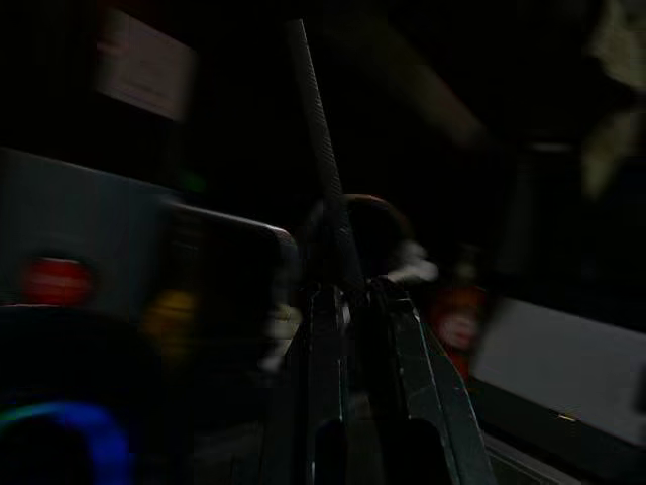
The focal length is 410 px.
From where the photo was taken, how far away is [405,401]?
66mm

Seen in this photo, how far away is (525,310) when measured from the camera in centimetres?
84.3

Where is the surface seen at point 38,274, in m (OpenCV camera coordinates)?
(-0.219, 0.026, 0.309)

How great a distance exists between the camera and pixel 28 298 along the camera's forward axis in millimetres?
307

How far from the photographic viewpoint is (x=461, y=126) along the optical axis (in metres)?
0.87

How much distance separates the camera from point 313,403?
66 millimetres

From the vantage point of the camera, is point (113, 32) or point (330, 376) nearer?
point (330, 376)

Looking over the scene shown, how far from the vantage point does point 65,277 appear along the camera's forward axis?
0.32m

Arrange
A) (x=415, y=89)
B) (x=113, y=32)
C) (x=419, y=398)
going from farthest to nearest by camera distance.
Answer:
(x=415, y=89)
(x=113, y=32)
(x=419, y=398)

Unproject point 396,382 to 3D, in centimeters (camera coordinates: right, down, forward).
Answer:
(1.2, 2.4, 7.0)

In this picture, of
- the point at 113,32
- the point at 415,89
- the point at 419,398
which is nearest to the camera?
the point at 419,398

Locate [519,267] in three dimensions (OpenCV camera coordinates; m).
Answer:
(0.435, 0.061, 0.931)

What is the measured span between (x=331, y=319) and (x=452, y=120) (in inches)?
33.80

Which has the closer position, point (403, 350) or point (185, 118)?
point (403, 350)

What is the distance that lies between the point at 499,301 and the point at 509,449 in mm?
355

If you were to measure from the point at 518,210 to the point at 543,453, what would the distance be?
1.796ft

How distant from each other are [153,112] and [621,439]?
0.86 metres

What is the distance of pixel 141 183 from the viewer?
13.98 inches

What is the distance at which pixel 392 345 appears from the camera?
0.08 metres

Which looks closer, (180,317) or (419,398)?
(419,398)

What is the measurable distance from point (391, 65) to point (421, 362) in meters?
0.81

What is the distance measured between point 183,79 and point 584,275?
84.6 centimetres

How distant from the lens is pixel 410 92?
81.2 cm
